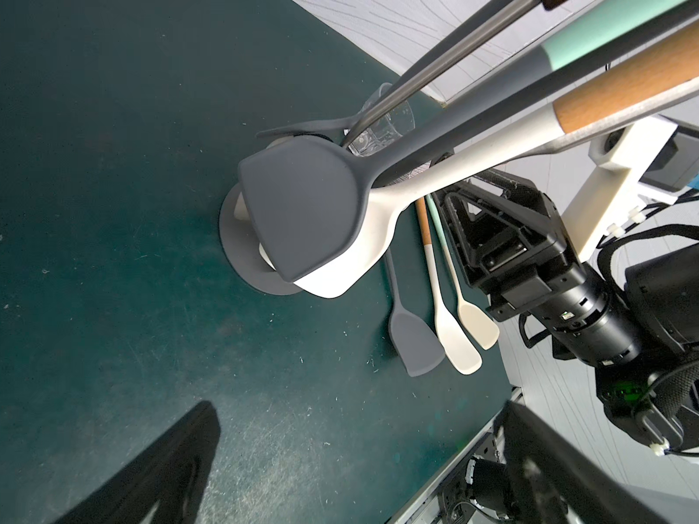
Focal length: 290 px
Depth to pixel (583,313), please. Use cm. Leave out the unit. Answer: 20.2
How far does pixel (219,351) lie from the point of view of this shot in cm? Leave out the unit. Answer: 28.1
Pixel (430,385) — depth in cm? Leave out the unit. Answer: 48.3
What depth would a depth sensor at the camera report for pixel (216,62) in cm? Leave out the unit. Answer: 33.9
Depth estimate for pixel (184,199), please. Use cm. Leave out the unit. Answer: 28.7
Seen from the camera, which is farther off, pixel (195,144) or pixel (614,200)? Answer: pixel (195,144)
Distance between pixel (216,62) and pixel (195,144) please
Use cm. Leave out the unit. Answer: 10.9
